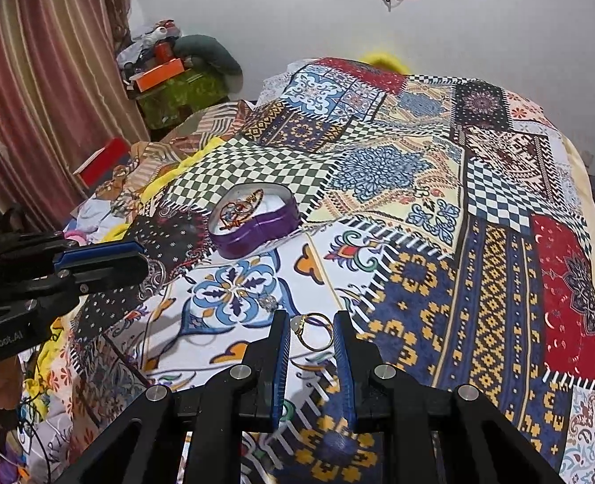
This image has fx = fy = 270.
distance camera the spot at x=295, y=437
Answer in cm. Number only. -> 12
distance camera the spot at x=128, y=345
Answer in cm. Number only. -> 17
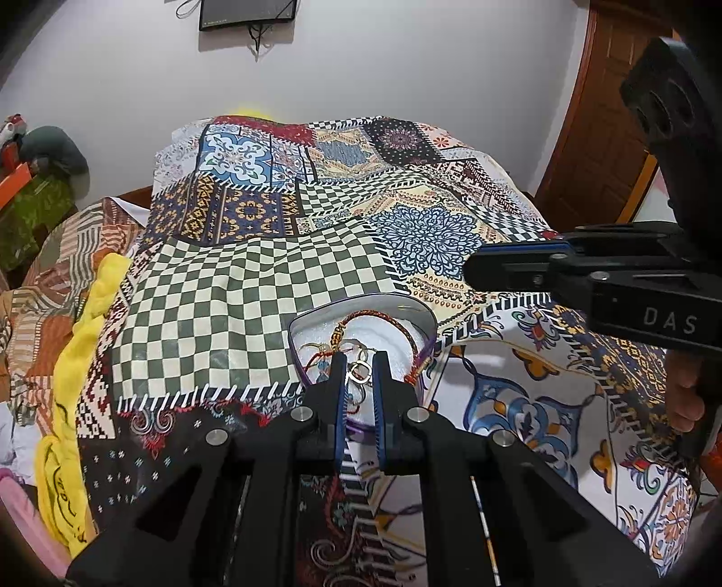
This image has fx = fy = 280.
distance camera the spot at x=401, y=280
Answer in cm. Number only. -> 25
distance camera the spot at x=455, y=409
Answer in cm. Number only. -> 16
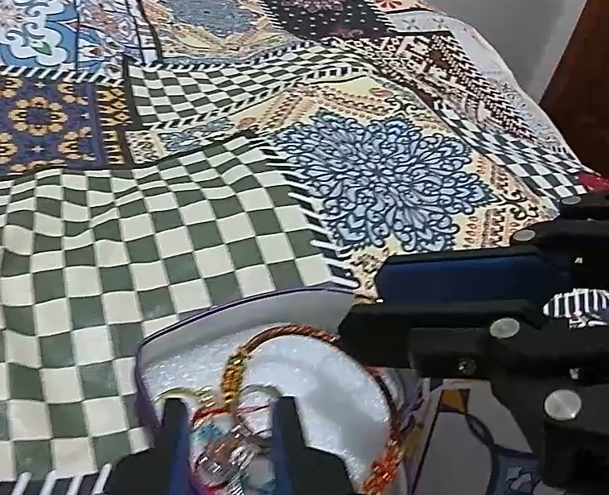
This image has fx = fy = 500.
distance camera the spot at x=159, y=472
Answer in cm. Number only. -> 9
distance camera the spot at x=53, y=238
Answer in cm. Number only. -> 21
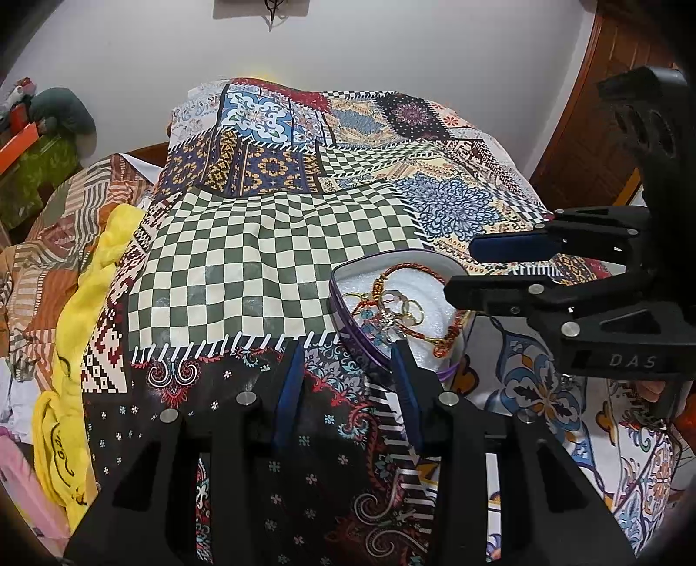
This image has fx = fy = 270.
distance camera the spot at x=311, y=207
Answer in cm. Number only. -> 28
distance camera the spot at x=238, y=125
Answer in cm. Number only. -> 33
